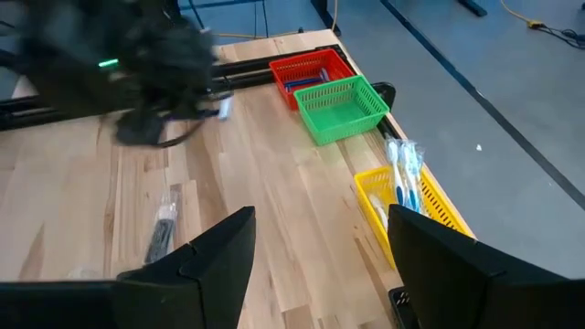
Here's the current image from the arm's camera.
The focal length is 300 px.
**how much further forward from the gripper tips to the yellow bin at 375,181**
About 33.9 cm

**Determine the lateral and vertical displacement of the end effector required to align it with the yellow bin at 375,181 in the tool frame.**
Right 11.3 cm, down 13.6 cm

